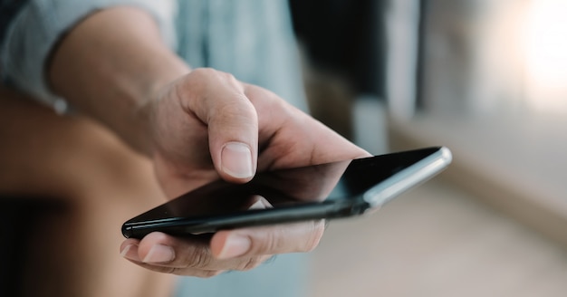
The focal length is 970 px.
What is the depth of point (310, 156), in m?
0.47
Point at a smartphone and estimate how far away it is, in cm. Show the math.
Position in the image: (293, 196)
Edge pixels: (122, 228), (448, 163)
Span in the image = √((448 − 122)² + (228 − 163)²) = 332 px
Real span ≈ 13.8 cm
Depth = focal length × real span ÷ span in the image = 970 × 13.8 ÷ 332 = 40.3 cm
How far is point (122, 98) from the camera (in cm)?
57.9
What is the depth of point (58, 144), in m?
0.59
